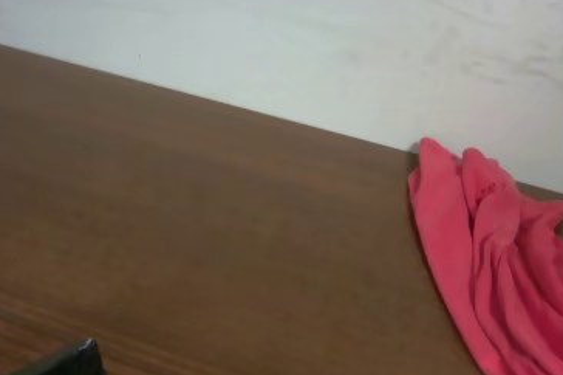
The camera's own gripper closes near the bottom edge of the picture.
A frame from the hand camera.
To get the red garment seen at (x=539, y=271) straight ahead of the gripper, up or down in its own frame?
down

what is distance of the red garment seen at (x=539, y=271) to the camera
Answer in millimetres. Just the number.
445

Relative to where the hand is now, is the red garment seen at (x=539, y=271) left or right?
right

